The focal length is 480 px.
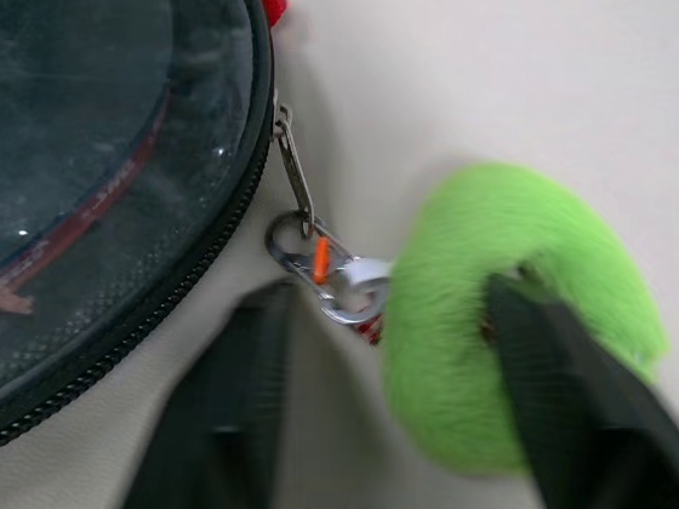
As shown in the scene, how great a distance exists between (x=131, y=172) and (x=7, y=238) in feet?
0.080

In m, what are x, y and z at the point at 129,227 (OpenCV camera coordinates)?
(-0.039, -0.005, 0.089)

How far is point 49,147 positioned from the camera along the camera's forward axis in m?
0.094

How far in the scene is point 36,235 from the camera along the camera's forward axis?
0.086 metres

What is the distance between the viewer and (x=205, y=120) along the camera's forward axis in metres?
0.102

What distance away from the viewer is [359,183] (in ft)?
0.399

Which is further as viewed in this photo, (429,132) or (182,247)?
(429,132)

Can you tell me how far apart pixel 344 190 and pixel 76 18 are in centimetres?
7.3

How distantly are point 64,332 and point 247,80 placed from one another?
0.064m

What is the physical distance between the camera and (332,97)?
13.1 centimetres

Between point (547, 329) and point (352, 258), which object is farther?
point (352, 258)

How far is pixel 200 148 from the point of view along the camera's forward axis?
0.327 ft

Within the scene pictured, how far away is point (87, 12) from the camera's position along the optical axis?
0.109 m

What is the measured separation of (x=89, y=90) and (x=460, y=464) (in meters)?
0.107

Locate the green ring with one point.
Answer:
(444, 314)

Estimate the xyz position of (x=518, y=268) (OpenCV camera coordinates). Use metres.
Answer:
(0.037, 0.003, 0.099)

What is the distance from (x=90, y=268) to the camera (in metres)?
0.085
